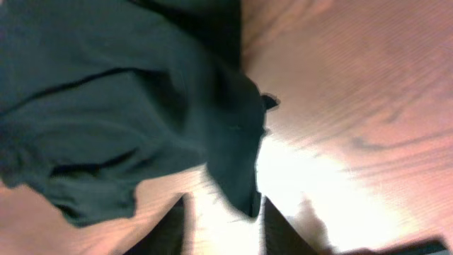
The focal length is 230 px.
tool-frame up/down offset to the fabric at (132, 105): 5 centimeters down
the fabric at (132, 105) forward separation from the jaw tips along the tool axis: 27 centimeters
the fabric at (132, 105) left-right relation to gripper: left
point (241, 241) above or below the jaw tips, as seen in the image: below
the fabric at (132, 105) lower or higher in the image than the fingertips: higher
